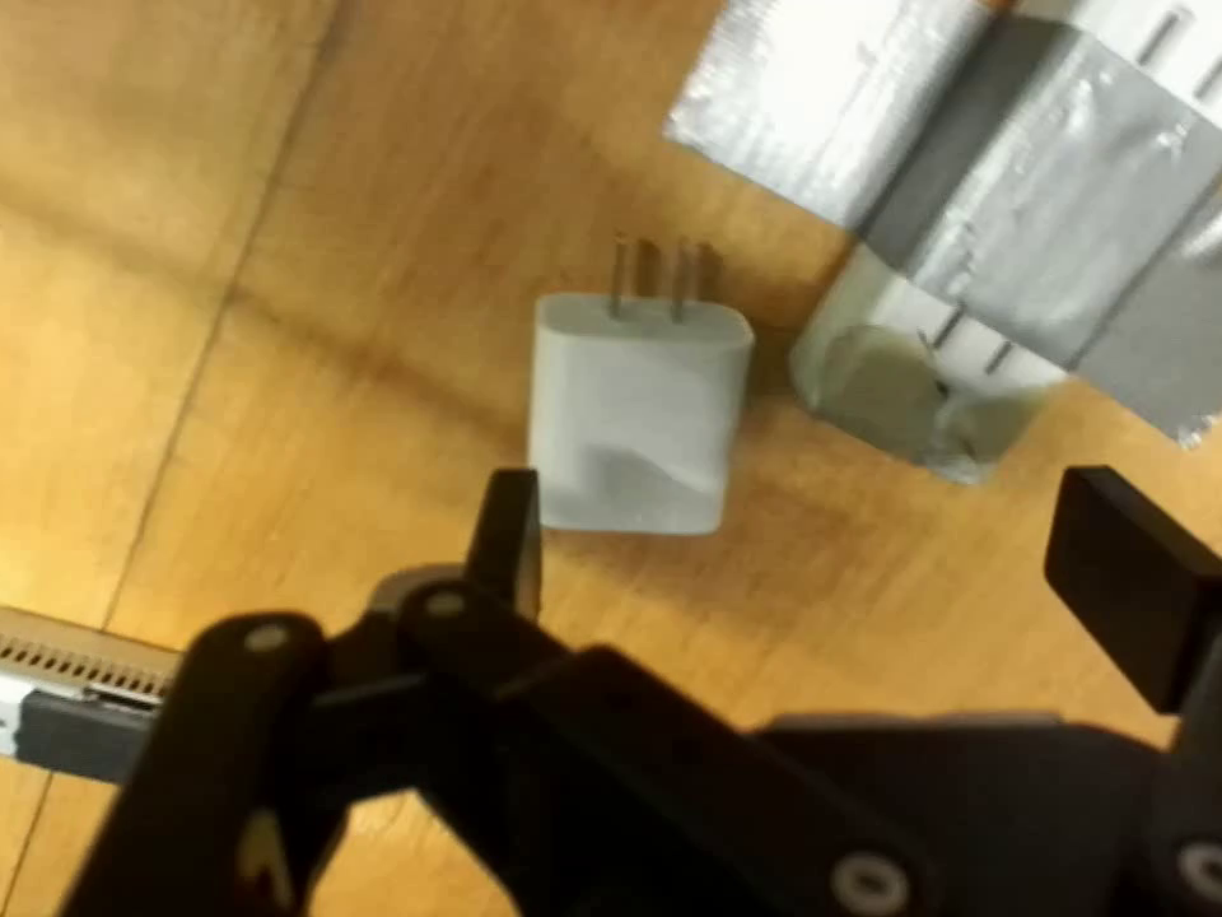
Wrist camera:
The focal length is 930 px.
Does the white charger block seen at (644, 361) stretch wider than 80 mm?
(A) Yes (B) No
(B) No
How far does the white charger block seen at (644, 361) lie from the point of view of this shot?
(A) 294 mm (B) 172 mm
(B) 172 mm
